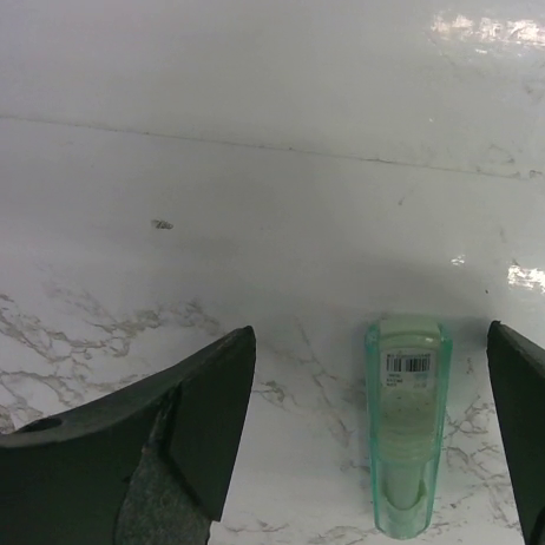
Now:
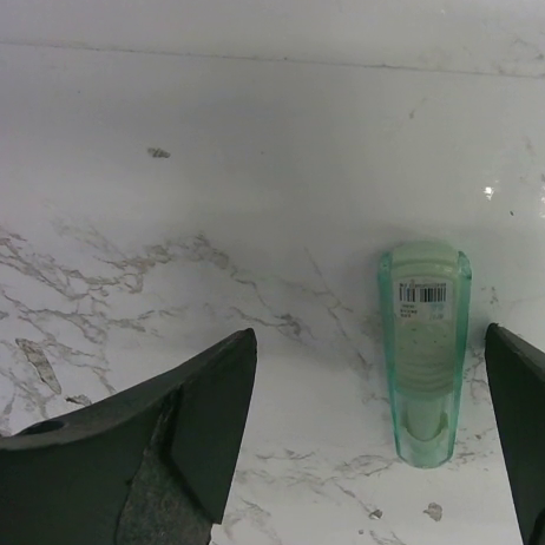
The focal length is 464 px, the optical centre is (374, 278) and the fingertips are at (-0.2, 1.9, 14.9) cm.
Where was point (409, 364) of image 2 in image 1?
[393, 431]
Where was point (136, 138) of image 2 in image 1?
[141, 210]
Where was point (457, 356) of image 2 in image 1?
[437, 424]
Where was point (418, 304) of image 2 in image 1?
[403, 374]
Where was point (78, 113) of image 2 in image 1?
[87, 185]
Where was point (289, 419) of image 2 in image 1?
[265, 488]
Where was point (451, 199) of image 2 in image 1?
[433, 278]
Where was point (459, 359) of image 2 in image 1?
[439, 426]
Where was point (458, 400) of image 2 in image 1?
[436, 468]
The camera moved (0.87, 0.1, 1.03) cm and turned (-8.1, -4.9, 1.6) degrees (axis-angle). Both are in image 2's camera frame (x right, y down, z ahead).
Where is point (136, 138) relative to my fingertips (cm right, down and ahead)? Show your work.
Match in image 1: (141, 210)
Lens distortion: small
Corrected for the turn = (141, 210) rotated by (8.1, 4.9, -1.6) degrees = (180, 151)
Disparity in x = 180 - 136 = 44 px
Pixels from centre = 180 - 374 = -194 px
Depth = (focal length * move right - pixels from centre * move ahead) / disparity = (464 * 0.87 - (-194) * 1.03) / 44 = (403.68 - (-199.82)) / 44 = 603.5 / 44 = 13.7 cm
Right of the camera = (x - centre x) * depth / focal length = (136 - 374) * 13.7 / 464 = -7.0 cm
Down from the camera = (y - centre y) * depth / focal length = (138 - 278) * 13.7 / 464 = -4.1 cm
Offset = (right, down, depth) - fingertips = (-7.0, -4.1, 13.7) - (-0.2, 1.9, 14.9) = (-6.8, -6.0, -1.2) cm
Between the fingers? no
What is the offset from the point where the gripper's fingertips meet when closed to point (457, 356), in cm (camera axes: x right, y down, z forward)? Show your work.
Match in image 1: (437, 424)
Lens distortion: small
Corrected for the turn = (437, 424) rotated by (8.1, 4.9, -1.6) degrees = (478, 354)
Disparity in x = 478 - 457 = 21 px
Pixels from centre = 478 - 374 = 104 px
Depth = (focal length * move right - pixels from centre * move ahead) / disparity = (464 * 0.87 - 104 * 1.03) / 21 = (403.68 - 107.12) / 21 = 296.56 / 21 = 14.1 cm
Right of the camera = (x - centre x) * depth / focal length = (457 - 374) * 14.1 / 464 = 2.5 cm
Down from the camera = (y - centre y) * depth / focal length = (356 - 278) * 14.1 / 464 = 2.4 cm
Offset = (right, down, depth) - fingertips = (2.5, 2.4, 14.1) - (-0.2, 1.9, 14.9) = (2.7, 0.5, -0.8) cm
Between the fingers? maybe
